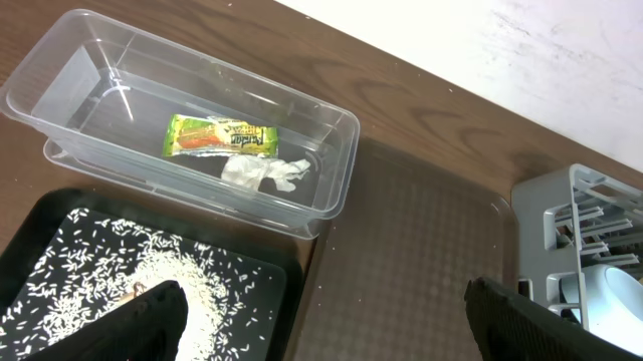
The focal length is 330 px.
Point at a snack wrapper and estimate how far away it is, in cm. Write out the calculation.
Pixel: (215, 135)
Opposite edges: (166, 135), (276, 136)
Span in the image = sqrt((276 - 166)**2 + (136 - 135)**2) = 110 px
Physical span ~ 13.2 cm
Distance = focal length * physical span / span in the image = 330 * 13.2 / 110 = 39.6 cm
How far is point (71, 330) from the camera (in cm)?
6.4
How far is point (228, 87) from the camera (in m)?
0.388
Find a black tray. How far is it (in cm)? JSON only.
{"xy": [65, 200], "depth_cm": 34.6}
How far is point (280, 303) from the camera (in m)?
0.375
